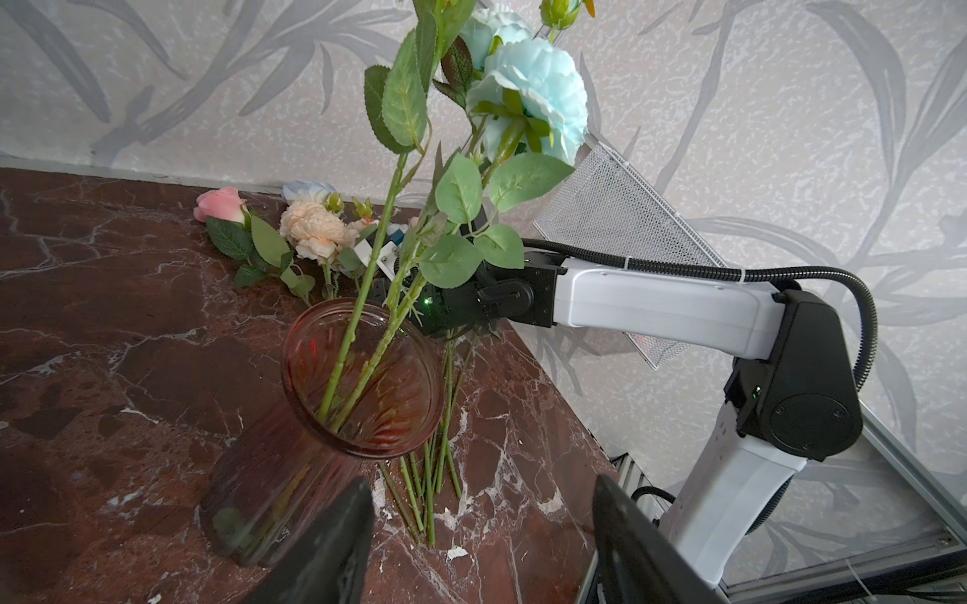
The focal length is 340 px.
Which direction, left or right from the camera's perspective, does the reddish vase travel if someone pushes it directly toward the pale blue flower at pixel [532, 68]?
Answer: Right.
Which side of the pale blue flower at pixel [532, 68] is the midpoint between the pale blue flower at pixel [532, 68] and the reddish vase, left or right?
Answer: Left.
